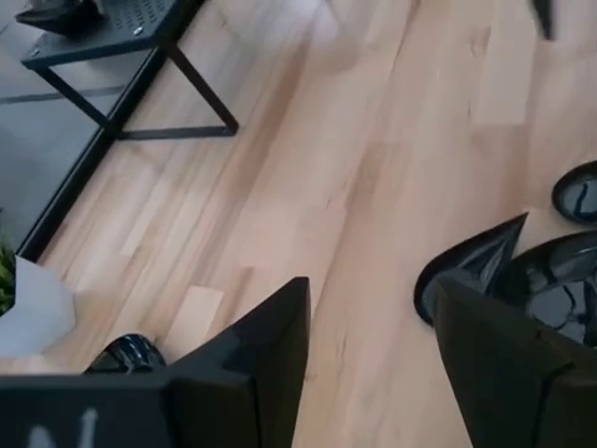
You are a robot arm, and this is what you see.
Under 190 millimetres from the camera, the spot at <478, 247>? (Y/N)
N
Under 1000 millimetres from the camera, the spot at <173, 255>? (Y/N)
Y
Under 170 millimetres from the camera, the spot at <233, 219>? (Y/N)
N
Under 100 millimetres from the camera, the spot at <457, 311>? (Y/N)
Y
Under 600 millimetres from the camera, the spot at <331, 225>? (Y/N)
Y
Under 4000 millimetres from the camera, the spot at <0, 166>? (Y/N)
Y
